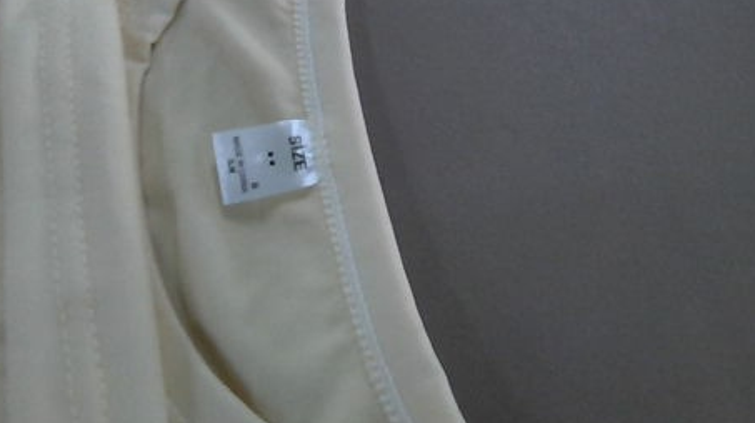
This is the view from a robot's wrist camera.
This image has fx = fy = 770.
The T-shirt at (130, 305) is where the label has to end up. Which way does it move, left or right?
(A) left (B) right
(A) left
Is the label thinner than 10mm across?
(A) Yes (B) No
(B) No
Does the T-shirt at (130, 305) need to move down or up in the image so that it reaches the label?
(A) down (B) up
(B) up
